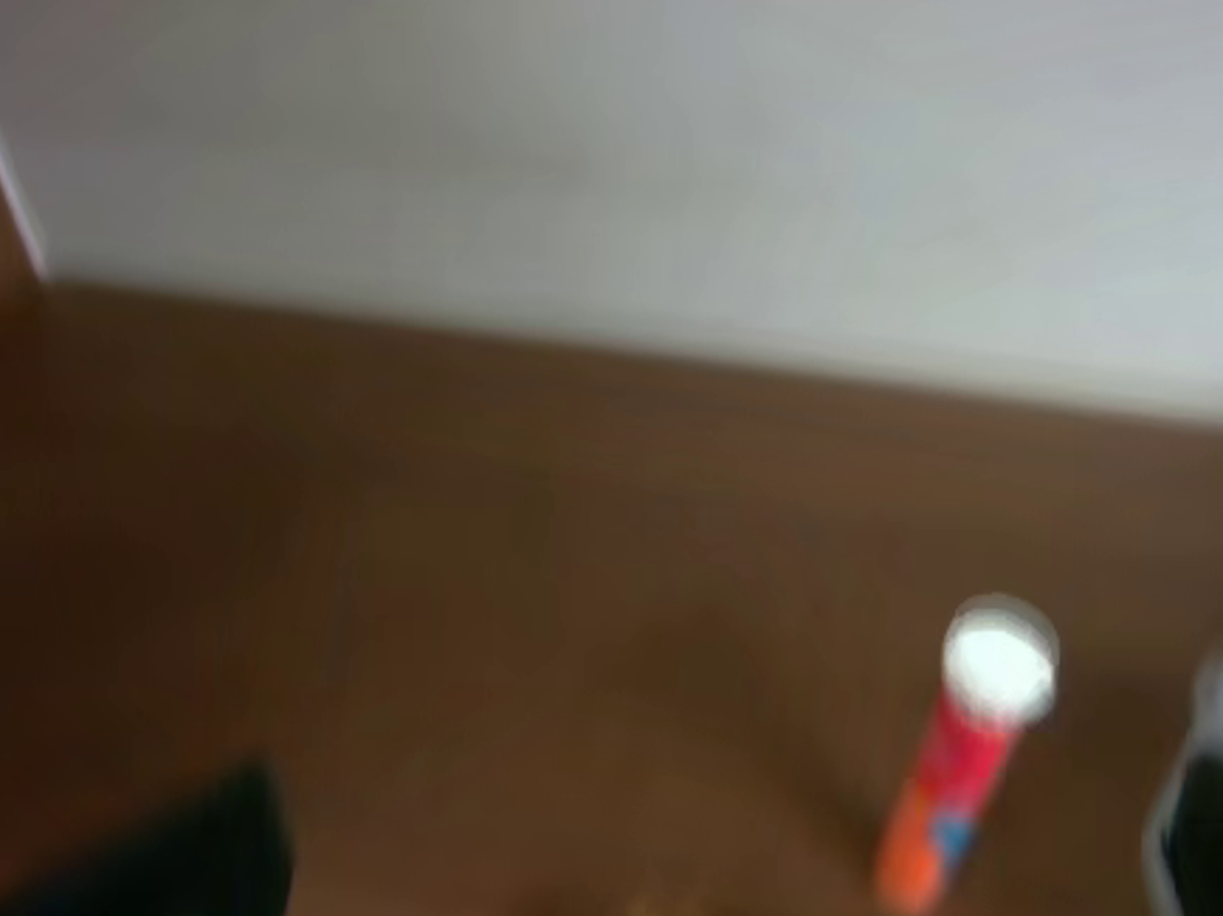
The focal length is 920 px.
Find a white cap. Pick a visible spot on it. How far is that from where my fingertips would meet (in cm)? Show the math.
Where the fingertips would meet: pixel (730, 798), depth ≈ 9.5 cm
White cap: pixel (1001, 652), depth ≈ 27.9 cm
Ahead = object depth - fingertip depth = 27.9 - 9.5 = 18.4 cm
Right of the fingertips ≈ 8.1 cm
Down from the fingertips ≈ 2.1 cm
Distance = √(ahead² + right² + down²) = √(18.4² + 8.1² + 2.1²) = 20.2 cm
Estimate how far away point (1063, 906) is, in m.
0.36
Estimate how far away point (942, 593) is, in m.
0.49
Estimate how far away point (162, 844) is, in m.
0.07
